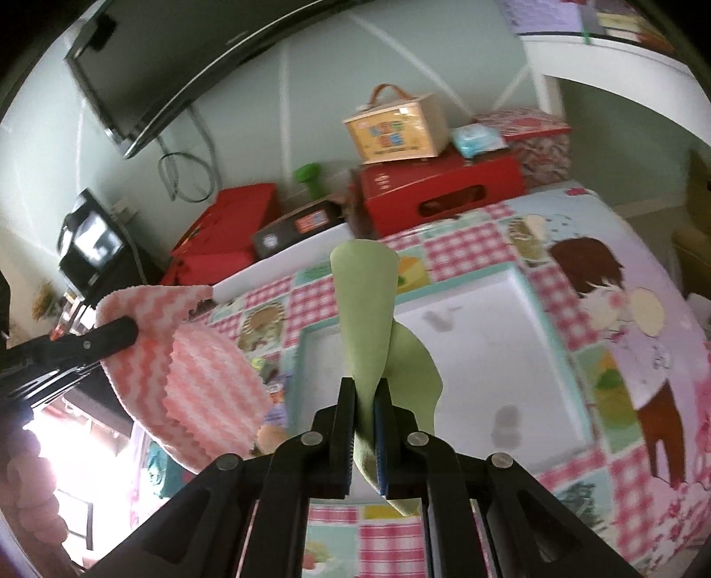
I'd like the distance from the camera to the shallow white tray seen at [488, 355]. (in meters) Roughly is fine. Number only.
Answer:
0.27
how far away is the thin light-green cloth seen at [366, 293] from the camera in this shot
(in meters) Roughly is fine. Number only.
Answer:
0.14
How far is the point at [406, 539] from where the picture was taken (meters)? Roughly is fine. Number only.
Answer:
0.19
Give me the range from the camera to the point at [358, 308]. (in meters) Roughly is fine. Number only.
Answer:
0.13
depth of the point at [364, 182] relative to the point at [141, 310], how much more
(in meters) Roughly is fine. Number only.
Answer:
0.44
how far away is the thin light-green cloth seen at [366, 293] from the shallow white tray seen at [488, 355]
(in meters) Roughly is fine. Number only.
Answer:
0.19
